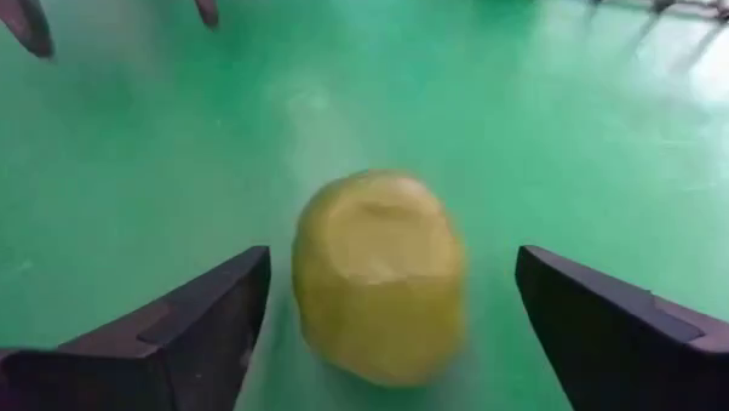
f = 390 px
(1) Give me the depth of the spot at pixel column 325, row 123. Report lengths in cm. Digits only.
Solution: 14.4
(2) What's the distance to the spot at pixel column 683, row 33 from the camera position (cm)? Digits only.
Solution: 15.9
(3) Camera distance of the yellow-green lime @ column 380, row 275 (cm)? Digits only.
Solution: 8.4
